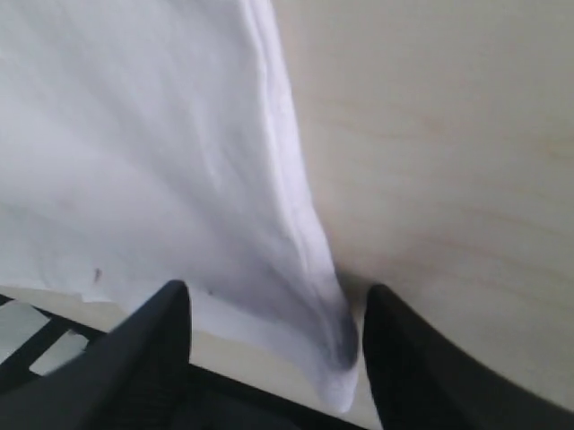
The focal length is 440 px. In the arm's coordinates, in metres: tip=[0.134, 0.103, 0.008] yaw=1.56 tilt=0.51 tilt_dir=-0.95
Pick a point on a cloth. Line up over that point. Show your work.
Cloth: at (152, 170)
Spot straight below the gripper: (301, 282)
Gap right in the picture ≈ -0.051 m
Gap up in the picture ≈ 0.022 m
Picture right, in the arm's axes = (cos(yaw), sin(yaw)) = (cos(1.56), sin(1.56)) = (0.011, 1.000)
Picture up, in the arm's axes = (-sin(yaw), cos(yaw)) = (-1.000, 0.011)
Move = gap right × picture right + gap up × picture up = -0.051 × (0.011, 1.000) + 0.022 × (-1.000, 0.011) = (-0.023, -0.051) m
Goal = tip + move = (0.134, 0.103) + (-0.023, -0.051) = (0.111, 0.052) m
Distance to move = √((-0.023)² + (-0.051)²) = 0.056 m
Lined up already (within 0.02 m)? 0.056 ≥ 0.02, so no
